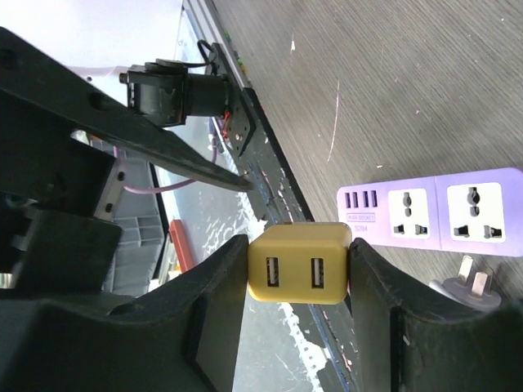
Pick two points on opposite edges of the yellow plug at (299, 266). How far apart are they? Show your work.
Real size ≈ 3.3 cm
Edge pixels: (299, 224), (299, 302)
Size in pixels = 302 - 224 = 78 px
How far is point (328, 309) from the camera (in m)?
0.386
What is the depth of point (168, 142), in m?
0.166
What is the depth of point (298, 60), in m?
0.392
